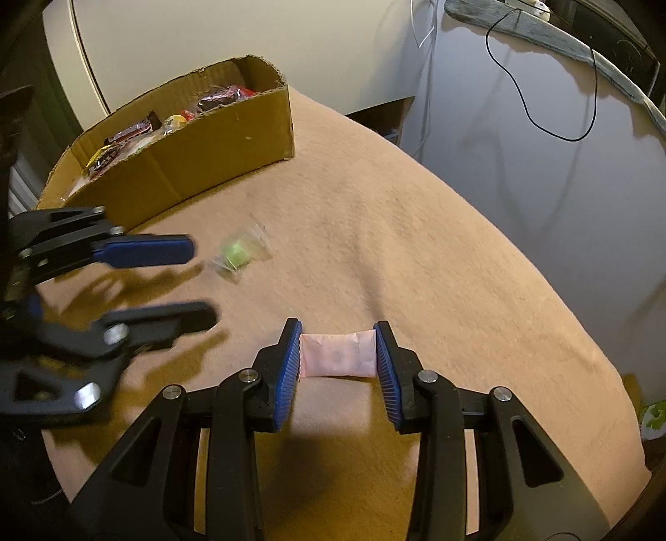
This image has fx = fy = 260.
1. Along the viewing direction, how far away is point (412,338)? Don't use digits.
Twelve centimetres
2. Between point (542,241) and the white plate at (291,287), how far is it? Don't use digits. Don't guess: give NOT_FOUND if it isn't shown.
NOT_FOUND
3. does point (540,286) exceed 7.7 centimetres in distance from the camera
Yes
